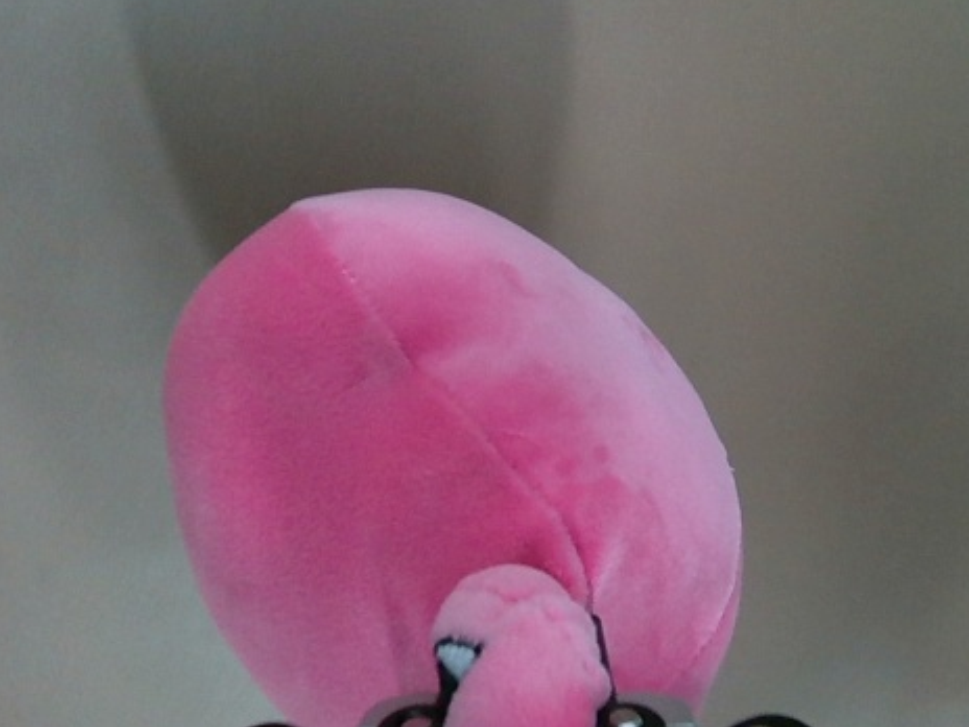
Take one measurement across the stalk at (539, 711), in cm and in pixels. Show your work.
Physical size: about 2.2 cm
Edge pixels: (444, 718), (603, 707)
Size in the image = sqrt((603 - 444)^2 + (718 - 707)^2) = 159 px
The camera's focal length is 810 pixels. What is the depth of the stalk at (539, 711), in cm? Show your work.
Distance from the camera = focal length * physical size / size in the image = 810 * 2.2 / 159 = 11.2 cm
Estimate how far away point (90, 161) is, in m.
0.276
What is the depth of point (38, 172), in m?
0.271
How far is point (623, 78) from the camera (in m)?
0.345
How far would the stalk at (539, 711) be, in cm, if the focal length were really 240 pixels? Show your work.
Distance from the camera = focal length * physical size / size in the image = 240 * 2.2 / 159 = 3.3 cm
